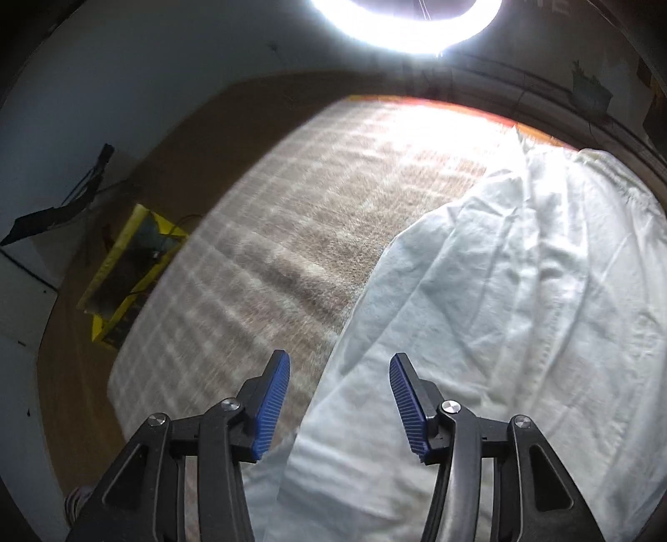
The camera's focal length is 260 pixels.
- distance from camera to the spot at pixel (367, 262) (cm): 21.1
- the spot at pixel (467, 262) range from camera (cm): 14.9
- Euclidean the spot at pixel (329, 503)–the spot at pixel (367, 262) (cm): 18.0
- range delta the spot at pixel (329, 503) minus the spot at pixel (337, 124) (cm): -22.7
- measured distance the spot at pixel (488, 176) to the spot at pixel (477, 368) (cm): 15.7
